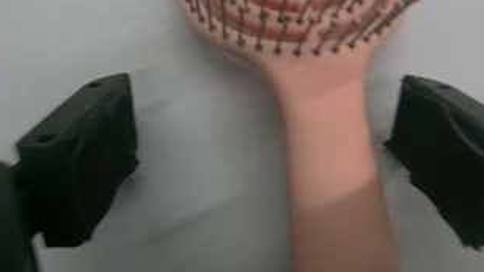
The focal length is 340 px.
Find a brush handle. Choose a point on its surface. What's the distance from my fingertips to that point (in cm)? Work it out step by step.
Where the fingertips would meet: pixel (272, 114), depth ≈ 11.2 cm
Brush handle: pixel (344, 261), depth ≈ 8.0 cm
Forward = object depth - fingertip depth = 8.0 - 11.2 = -3.2 cm
Right of the fingertips ≈ 1.4 cm
Down from the fingertips ≈ 3.4 cm
Distance = √(forward² + right² + down²) = √((-3.2)² + 1.4² + 3.4²) = 4.9 cm
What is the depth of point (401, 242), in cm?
10.0
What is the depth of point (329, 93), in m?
0.09
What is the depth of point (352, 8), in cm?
9.4
